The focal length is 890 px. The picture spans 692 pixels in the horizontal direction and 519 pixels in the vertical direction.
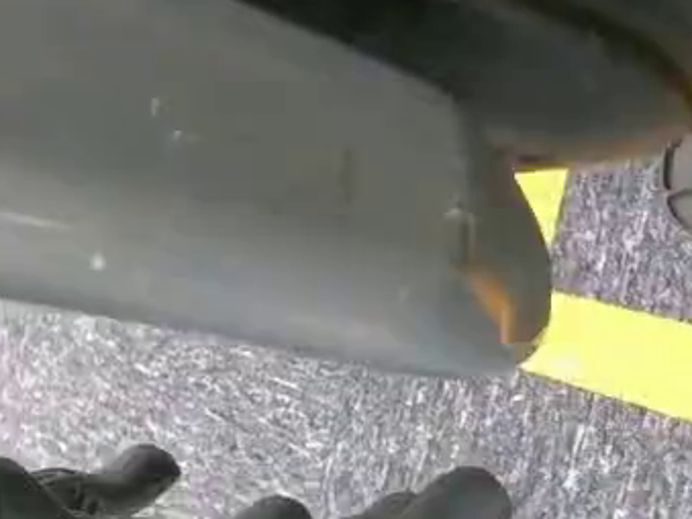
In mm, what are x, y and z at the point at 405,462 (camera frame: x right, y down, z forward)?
(49, 174, 757)

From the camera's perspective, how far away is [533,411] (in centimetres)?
69.3

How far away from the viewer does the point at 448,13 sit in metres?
0.080

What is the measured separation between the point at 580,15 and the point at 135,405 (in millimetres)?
946

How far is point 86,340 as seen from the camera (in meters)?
1.036

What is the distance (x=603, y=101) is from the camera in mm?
96

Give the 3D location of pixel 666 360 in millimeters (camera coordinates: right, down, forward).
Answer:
(223, 71, 637)

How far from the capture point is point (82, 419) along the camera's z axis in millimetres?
1027

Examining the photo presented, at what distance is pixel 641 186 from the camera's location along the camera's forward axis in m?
0.659

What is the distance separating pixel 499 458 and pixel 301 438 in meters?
0.202

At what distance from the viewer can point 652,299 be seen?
64.6 cm

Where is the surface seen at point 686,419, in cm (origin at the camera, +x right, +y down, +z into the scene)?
(23.3, 11.1, 62.6)

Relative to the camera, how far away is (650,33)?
0.279 feet

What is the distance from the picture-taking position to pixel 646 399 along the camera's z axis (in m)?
0.643

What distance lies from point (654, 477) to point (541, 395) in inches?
3.90
